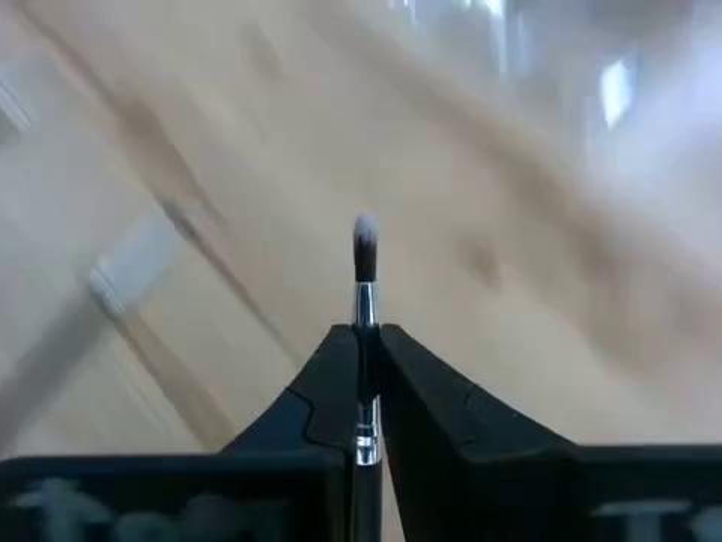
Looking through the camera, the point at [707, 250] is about 9.0 inches away.
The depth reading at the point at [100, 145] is 8.9 inches.
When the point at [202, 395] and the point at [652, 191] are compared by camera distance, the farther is the point at [652, 191].
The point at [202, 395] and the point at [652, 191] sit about 8.7 inches from each other.
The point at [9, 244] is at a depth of 8.0 inches.
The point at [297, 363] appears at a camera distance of 7.7 inches.
